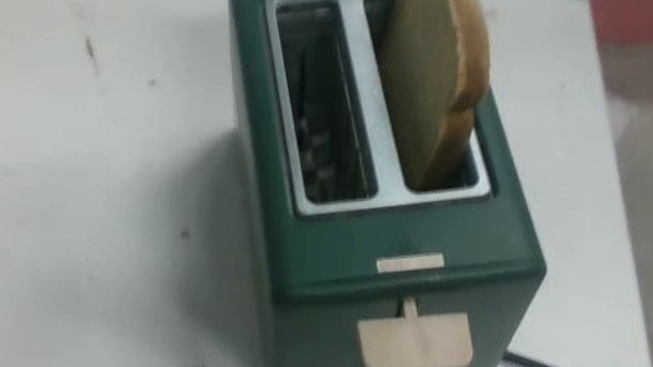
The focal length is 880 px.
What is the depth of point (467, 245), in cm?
40.5
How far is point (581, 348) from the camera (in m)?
0.55
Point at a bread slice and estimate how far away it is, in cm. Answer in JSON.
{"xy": [435, 66], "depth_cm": 44.0}
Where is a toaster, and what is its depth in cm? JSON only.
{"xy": [391, 175], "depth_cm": 42.6}
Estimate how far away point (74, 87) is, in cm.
66.7
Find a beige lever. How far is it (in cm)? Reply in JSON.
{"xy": [413, 350], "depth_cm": 39.6}
